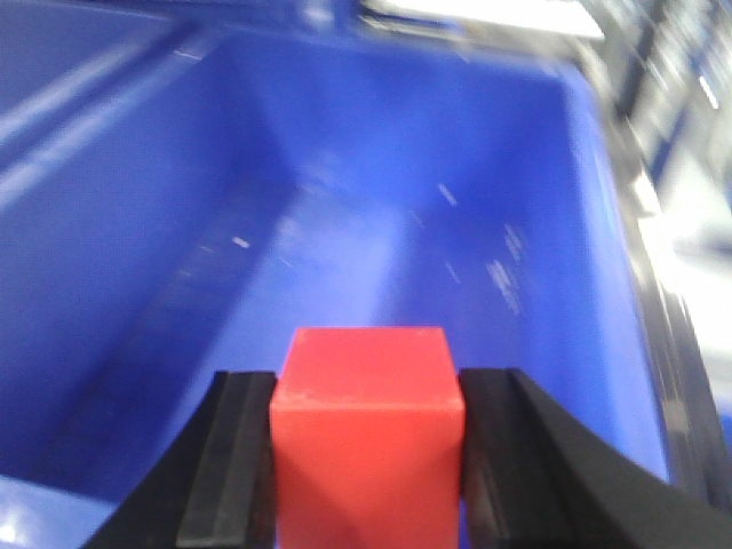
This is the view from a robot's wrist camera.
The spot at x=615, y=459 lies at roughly 7.9cm from the camera.
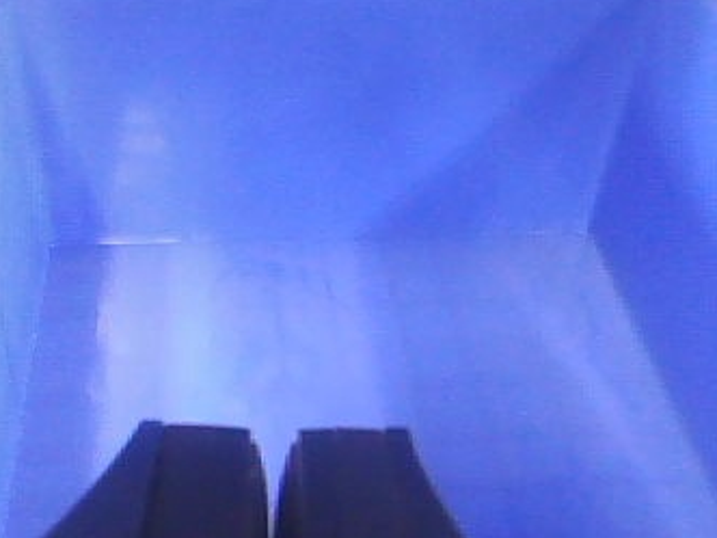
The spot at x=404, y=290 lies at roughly 57.7cm from the camera.
